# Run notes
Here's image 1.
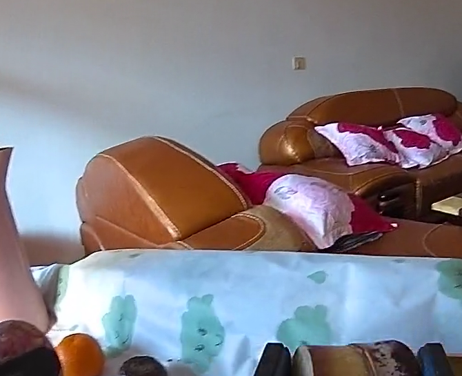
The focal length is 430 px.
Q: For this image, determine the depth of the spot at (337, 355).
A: 4.0 inches
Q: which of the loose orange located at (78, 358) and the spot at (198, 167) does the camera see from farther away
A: The spot at (198, 167)
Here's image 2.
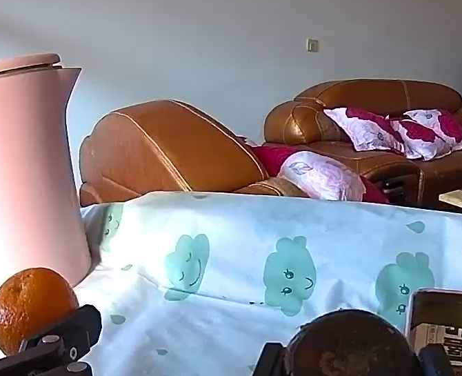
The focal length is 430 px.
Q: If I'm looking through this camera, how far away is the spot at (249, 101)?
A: 107.5 inches
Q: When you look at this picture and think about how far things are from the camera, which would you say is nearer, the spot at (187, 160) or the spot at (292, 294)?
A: The spot at (292, 294)
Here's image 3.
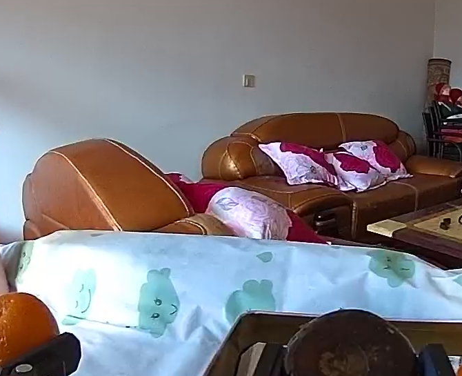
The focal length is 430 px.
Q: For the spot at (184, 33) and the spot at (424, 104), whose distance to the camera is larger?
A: The spot at (424, 104)
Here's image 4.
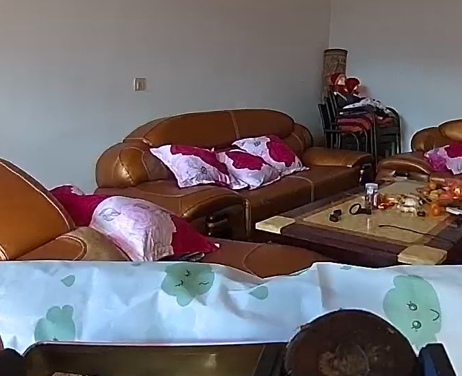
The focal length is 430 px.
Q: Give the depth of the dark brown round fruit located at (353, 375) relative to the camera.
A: 3.7 inches
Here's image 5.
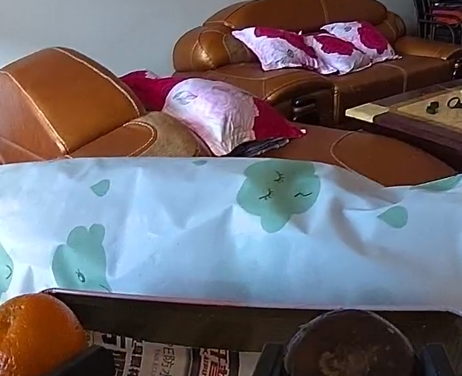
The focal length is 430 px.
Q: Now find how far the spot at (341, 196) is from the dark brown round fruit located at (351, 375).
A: 4.9 inches
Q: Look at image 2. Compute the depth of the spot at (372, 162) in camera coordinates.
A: 82.1 inches
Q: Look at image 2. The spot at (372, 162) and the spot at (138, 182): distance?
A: 48.5 inches
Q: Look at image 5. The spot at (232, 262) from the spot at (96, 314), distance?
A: 2.9 inches
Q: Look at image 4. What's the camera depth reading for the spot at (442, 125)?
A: 143.3 inches
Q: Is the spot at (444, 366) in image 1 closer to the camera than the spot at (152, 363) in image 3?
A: Yes
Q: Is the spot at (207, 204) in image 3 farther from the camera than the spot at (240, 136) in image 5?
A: Yes
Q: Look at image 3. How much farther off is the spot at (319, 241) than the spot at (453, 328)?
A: 53.5 inches
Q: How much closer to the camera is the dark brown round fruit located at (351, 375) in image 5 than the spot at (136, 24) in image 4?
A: 108.3 inches
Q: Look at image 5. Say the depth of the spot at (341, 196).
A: 8.2 inches
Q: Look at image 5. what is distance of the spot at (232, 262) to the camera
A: 8.0 inches
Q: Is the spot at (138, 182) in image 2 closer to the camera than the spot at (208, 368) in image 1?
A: No
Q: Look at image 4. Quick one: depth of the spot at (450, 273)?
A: 11.7 inches
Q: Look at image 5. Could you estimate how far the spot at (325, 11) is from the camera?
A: 114.4 inches
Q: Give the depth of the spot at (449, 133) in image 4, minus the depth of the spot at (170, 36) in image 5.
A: 38.2 inches
